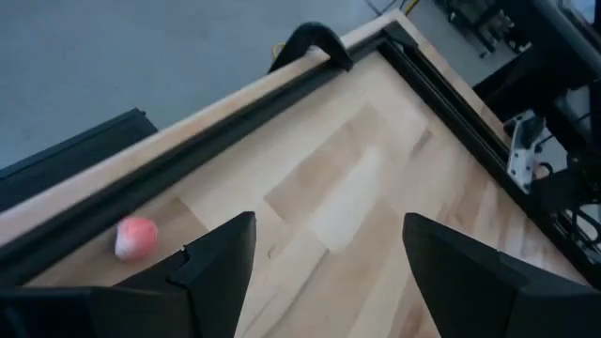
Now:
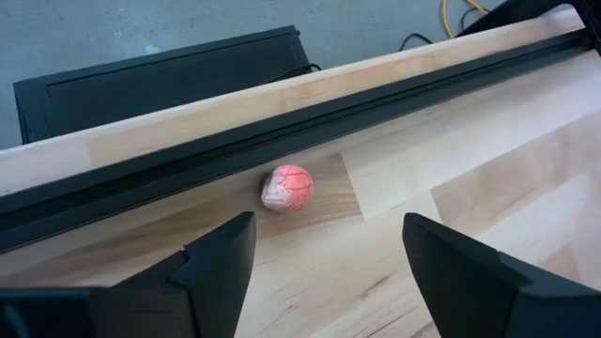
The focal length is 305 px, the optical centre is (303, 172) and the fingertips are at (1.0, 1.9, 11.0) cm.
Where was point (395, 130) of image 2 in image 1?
[219, 165]
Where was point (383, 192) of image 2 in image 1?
[224, 212]
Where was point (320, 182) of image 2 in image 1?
[167, 223]
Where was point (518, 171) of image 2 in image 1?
[325, 160]
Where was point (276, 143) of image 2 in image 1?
[113, 206]
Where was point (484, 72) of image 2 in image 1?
[270, 105]
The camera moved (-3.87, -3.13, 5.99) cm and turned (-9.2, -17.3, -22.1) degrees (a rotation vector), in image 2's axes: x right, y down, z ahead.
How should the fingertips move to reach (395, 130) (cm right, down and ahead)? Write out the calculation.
In image 1: (219, 165)
Lens distortion: small
Without the rotation = (219, 165) rotated by (9.2, 17.3, 22.1) degrees = (328, 104)
Shift in x = 328 - 395 = -67 px
Pixels from centre = 328 - 303 = 25 px
Depth = (focal length * move right - pixels from centre * move ahead) / shift = (305 * (-3.87) - 25 * 5.99) / (-67) = (-1180.35 - 149.75) / (-67) = -1330.1 / (-67) = 19.9 cm
Right of the camera = (x - centre x) * depth / focal length = (395 - 303) * 19.9 / 305 = 6.0 cm
Down from the camera = (y - centre y) * depth / focal length = (130 - 172) * 19.9 / 305 = -2.7 cm
Offset = (right, down, depth) - fingertips = (6.0, -2.7, 19.9) - (1.0, 1.9, 11.0) = (5.0, -4.6, 8.9) cm
Between the fingers? no
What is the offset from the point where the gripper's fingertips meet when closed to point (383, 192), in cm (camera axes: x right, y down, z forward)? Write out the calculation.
In image 1: (224, 212)
Lens distortion: small
Without the rotation = (224, 212) rotated by (9.2, 17.3, 22.1) degrees = (316, 149)
Shift in x = 316 - 383 = -67 px
Pixels from centre = 316 - 303 = 13 px
Depth = (focal length * move right - pixels from centre * move ahead) / shift = (305 * (-3.87) - 13 * 5.99) / (-67) = (-1180.35 - 77.87) / (-67) = -1258.22 / (-67) = 18.8 cm
Right of the camera = (x - centre x) * depth / focal length = (383 - 303) * 18.8 / 305 = 4.9 cm
Down from the camera = (y - centre y) * depth / focal length = (192 - 172) * 18.8 / 305 = 1.2 cm
Offset = (right, down, depth) - fingertips = (4.9, 1.2, 18.8) - (1.0, 1.9, 11.0) = (3.9, -0.7, 7.8) cm
Between the fingers? no
